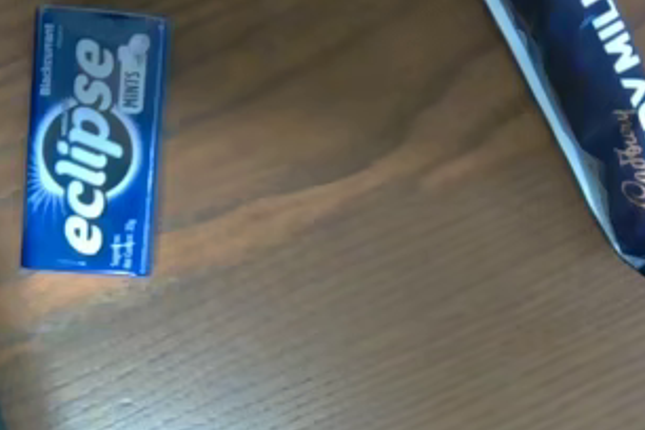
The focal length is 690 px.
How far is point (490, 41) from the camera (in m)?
0.231
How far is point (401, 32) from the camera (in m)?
0.228
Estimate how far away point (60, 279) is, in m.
0.226
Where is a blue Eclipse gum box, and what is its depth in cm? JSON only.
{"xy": [100, 72], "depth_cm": 20.0}
